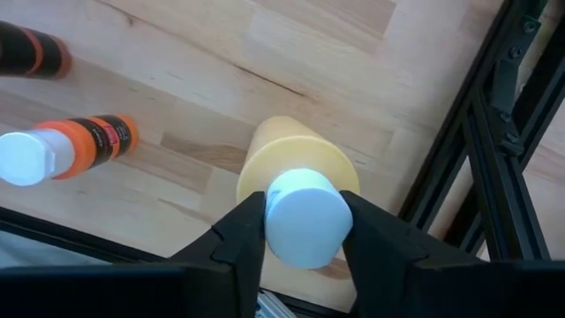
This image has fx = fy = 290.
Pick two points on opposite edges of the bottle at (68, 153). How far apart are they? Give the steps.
Real size ≈ 3.2 cm
Edge pixels: (62, 120), (73, 175)
Size in the image = √((73 - 62)² + (175 - 120)²) = 56 px
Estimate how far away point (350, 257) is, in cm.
9.4
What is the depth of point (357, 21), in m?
0.229
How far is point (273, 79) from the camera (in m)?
0.233
